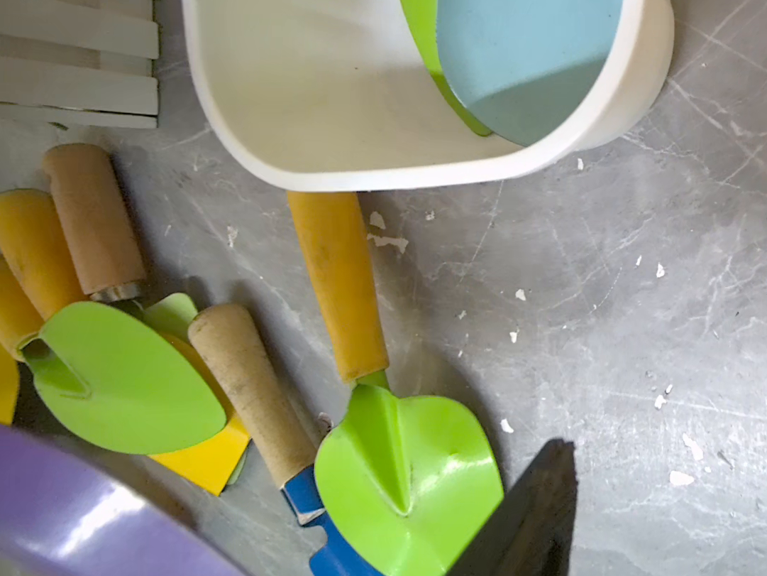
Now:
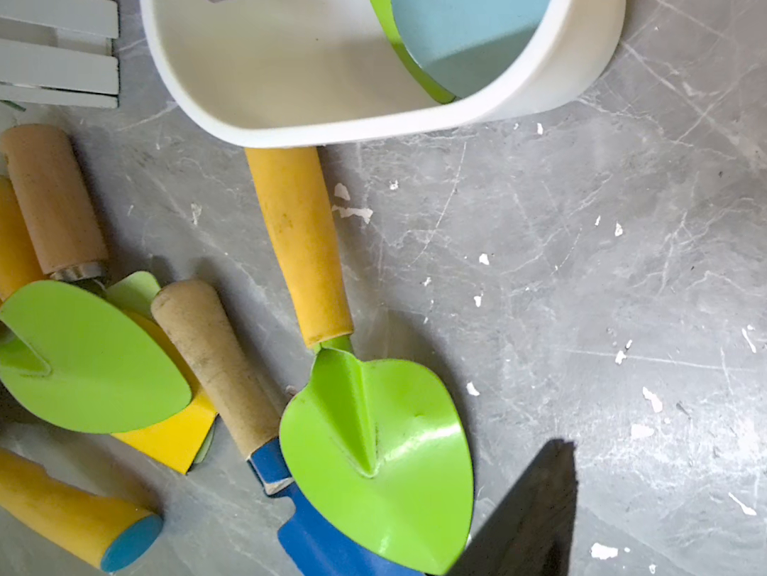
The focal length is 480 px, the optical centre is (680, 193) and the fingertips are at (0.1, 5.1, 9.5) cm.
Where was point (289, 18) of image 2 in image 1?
[328, 45]
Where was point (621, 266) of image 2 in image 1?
[662, 308]
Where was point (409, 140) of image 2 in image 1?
[455, 185]
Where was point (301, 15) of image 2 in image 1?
[340, 42]
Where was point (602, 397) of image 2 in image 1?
[640, 441]
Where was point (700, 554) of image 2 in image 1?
out of view
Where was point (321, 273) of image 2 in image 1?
[357, 308]
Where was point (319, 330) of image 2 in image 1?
[355, 366]
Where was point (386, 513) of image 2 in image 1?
[418, 550]
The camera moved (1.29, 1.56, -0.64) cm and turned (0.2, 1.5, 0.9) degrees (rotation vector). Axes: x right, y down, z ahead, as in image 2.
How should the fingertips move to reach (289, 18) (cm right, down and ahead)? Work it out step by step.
In image 1: (328, 45)
Lens distortion: small
Without the rotation = (328, 45) rotated by (-0.2, -1.5, -0.9) degrees = (306, 50)
Parallax in y = 50 − 18 = 32 px
Pixels from centre = 50 − 193 = -143 px
Depth = (focal length × move down − pixels from centre × move ahead) ÷ parallax = (480 × 1.56 − (-143) × (-0.64)) ÷ 32 = (748.8 − 91.52) ÷ 32 = 657.28 ÷ 32 = 20.5 cm
Right of the camera ≈ -16.8 cm
Down from the camera ≈ -7.0 cm
Offset = (right, down, depth) − fingertips = (-16.8, -7.0, 20.5) − (0.1, 5.1, 9.5) = (-16.9, -12.1, 11.0) cm
Between the fingers? no
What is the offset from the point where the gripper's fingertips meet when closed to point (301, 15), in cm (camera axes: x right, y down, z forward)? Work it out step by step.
In image 1: (340, 42)
Lens distortion: small
Without the rotation = (340, 42) rotated by (-0.2, -1.5, -0.9) degrees = (319, 46)
Parallax in y = 46 − 15 = 31 px
Pixels from centre = 46 − 193 = -147 px
Depth = (focal length × move down − pixels from centre × move ahead) ÷ parallax = (480 × 1.56 − (-147) × (-0.64)) ÷ 31 = (748.8 − 94.08) ÷ 31 = 654.72 ÷ 31 = 21.1 cm
Right of the camera ≈ -16.8 cm
Down from the camera ≈ -7.3 cm
Offset = (right, down, depth) − fingertips = (-16.8, -7.3, 21.1) − (0.1, 5.1, 9.5) = (-16.9, -12.4, 11.6) cm
Between the fingers? no
